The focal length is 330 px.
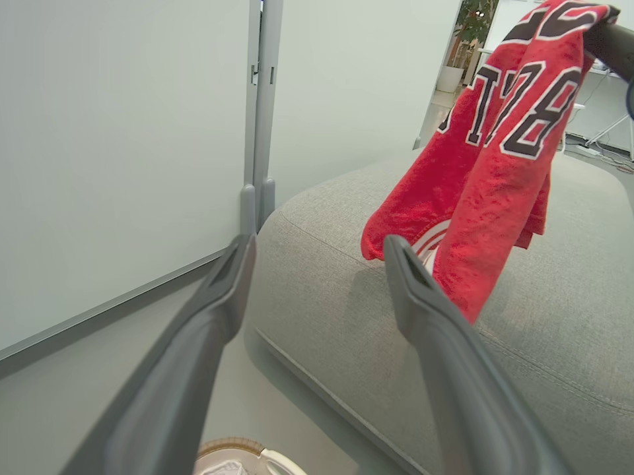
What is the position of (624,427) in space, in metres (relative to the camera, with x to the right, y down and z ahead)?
(0.286, 0.177, 0.288)

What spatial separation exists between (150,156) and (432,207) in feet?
1.605

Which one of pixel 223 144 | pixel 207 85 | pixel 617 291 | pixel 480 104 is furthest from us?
pixel 223 144

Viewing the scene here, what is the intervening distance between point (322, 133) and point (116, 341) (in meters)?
0.720

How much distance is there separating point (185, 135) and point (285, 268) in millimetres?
334

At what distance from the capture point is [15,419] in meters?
0.476

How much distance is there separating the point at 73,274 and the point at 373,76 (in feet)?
3.102

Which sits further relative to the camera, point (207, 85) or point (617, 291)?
point (207, 85)

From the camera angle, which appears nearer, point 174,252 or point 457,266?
point 457,266

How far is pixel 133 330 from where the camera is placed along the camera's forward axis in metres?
0.651

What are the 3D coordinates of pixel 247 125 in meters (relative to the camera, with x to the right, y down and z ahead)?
(-0.152, -0.248, 0.694)

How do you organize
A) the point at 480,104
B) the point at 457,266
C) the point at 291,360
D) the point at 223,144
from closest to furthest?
the point at 457,266 < the point at 480,104 < the point at 291,360 < the point at 223,144

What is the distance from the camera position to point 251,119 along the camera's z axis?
701mm

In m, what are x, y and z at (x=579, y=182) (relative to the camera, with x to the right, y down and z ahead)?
(0.652, -0.137, 0.778)

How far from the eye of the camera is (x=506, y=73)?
9.10 inches

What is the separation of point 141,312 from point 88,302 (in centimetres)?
12.7

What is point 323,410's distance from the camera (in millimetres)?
577

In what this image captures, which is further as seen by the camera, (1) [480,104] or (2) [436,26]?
(2) [436,26]

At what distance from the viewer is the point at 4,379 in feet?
1.715

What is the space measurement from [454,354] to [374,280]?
341 millimetres

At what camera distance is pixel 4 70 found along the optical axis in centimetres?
35.4

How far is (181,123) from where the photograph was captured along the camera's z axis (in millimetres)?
572

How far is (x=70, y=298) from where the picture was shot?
0.548m
